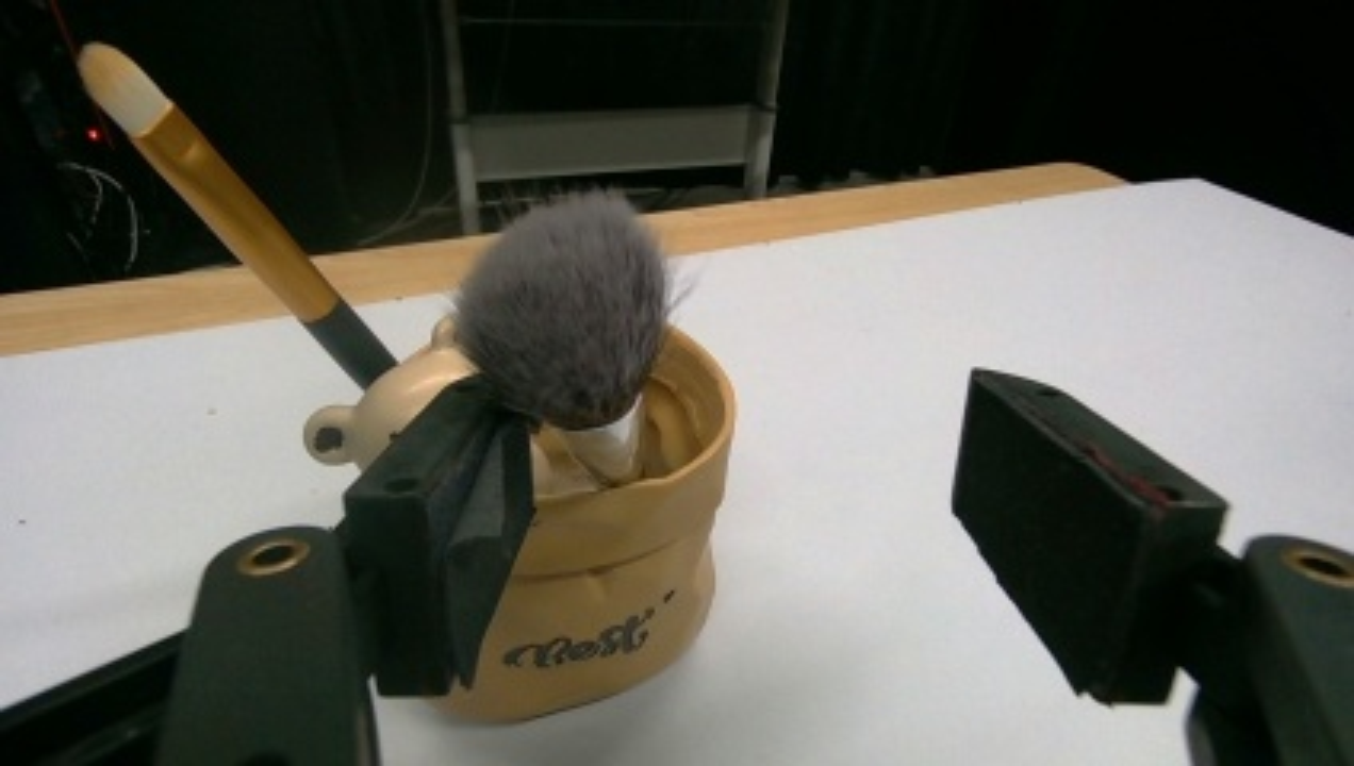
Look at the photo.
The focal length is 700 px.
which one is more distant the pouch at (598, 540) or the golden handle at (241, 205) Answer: The pouch is the more distant one.
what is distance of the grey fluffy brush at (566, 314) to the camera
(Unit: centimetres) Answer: The camera is 8 centimetres from the grey fluffy brush at (566, 314).
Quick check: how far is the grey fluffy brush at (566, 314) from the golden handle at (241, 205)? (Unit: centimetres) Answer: Just about 5 centimetres.
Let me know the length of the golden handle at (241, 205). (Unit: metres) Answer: Roughly 0.06 metres at its longest.
